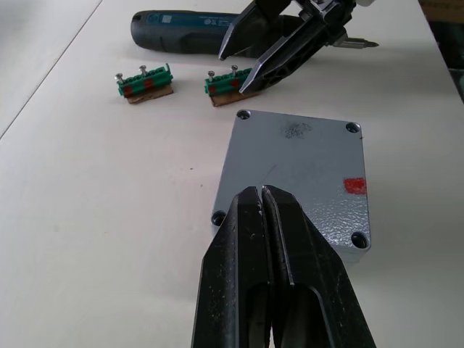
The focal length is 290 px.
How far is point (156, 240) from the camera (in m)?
0.185
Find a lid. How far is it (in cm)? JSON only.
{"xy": [297, 170], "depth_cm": 14.6}
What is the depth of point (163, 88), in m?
0.263
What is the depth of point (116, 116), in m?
0.249
